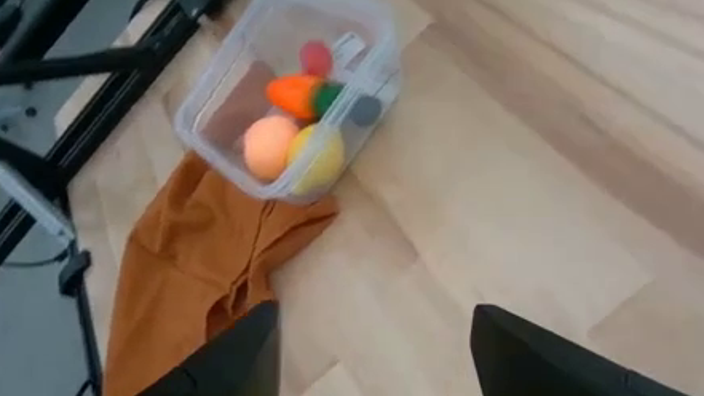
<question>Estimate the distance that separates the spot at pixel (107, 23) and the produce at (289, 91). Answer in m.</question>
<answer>Approx. 0.566 m</answer>
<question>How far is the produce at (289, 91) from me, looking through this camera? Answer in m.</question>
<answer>Approx. 0.446 m</answer>
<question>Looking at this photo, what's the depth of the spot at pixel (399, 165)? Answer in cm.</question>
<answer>Approx. 40.6 cm</answer>
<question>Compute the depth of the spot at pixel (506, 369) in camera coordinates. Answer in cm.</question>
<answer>Approx. 9.1 cm</answer>
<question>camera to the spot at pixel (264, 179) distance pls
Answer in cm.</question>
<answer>Approx. 43.6 cm</answer>
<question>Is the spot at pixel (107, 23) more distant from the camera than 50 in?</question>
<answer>No</answer>
